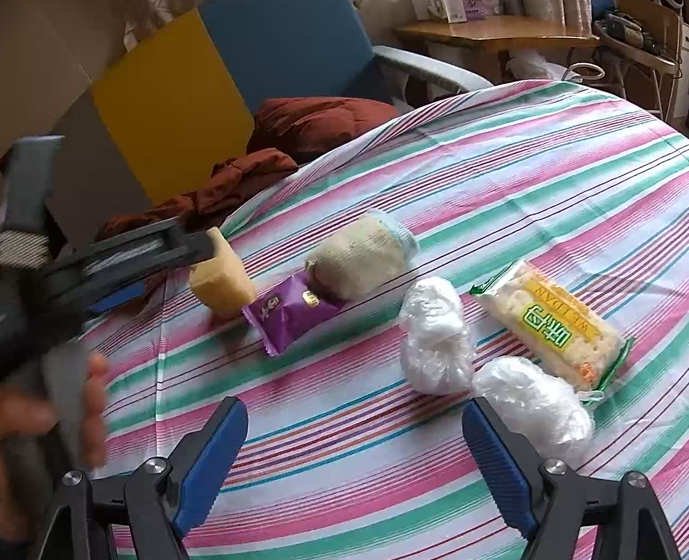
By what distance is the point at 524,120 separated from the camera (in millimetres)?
330

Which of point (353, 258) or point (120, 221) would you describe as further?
point (120, 221)

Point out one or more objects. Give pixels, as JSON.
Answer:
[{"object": "green-edged clear cracker packet", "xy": [552, 330]}]

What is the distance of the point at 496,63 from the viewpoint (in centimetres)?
61.5

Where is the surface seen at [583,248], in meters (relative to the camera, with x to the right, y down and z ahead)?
(0.191, -0.030, 0.205)

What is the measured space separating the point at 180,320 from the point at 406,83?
1.171 meters

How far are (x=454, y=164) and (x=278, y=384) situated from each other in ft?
0.889

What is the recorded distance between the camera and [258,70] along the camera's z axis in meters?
0.687

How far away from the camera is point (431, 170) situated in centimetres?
31.1

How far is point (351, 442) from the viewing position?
17.7 centimetres

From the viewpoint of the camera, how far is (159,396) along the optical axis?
0.242 meters

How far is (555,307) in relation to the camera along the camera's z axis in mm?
167

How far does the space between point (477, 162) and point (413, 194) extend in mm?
85

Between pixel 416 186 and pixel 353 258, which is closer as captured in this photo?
pixel 353 258

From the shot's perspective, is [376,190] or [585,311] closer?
[585,311]

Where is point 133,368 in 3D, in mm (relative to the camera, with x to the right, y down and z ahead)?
(-224, 87, 275)

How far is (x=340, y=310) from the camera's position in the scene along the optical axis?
242 millimetres

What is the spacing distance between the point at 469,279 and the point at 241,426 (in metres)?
0.185
